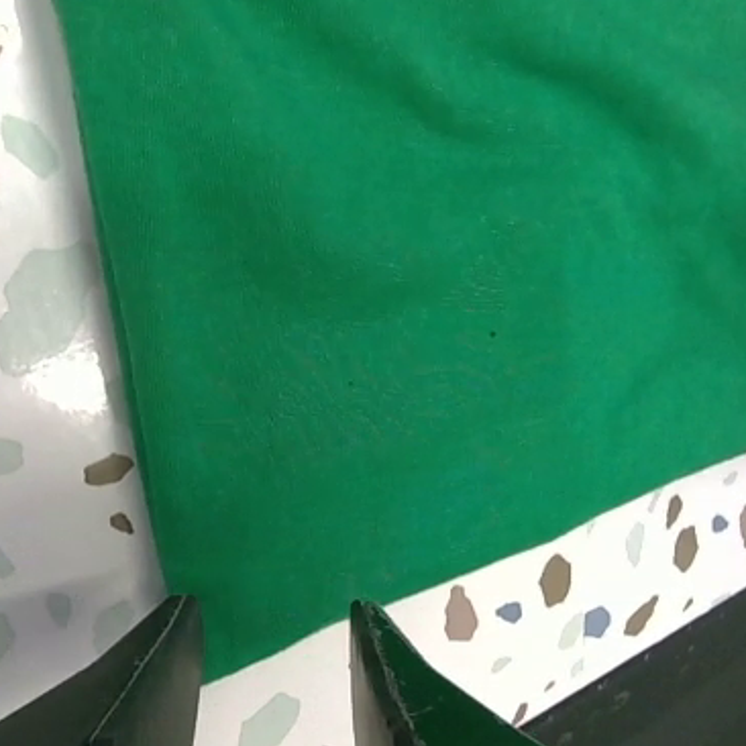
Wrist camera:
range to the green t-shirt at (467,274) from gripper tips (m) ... 0.094
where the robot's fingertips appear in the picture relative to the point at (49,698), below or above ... above
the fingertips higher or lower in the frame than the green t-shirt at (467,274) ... lower
